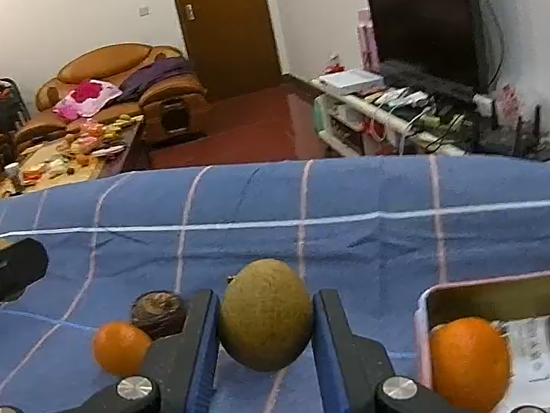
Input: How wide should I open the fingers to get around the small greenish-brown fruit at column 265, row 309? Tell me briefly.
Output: Maybe 0.023 meters.
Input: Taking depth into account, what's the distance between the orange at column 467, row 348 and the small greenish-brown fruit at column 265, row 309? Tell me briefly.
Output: ~0.111 meters
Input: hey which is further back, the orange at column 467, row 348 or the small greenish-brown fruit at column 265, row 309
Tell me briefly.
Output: The orange is further.
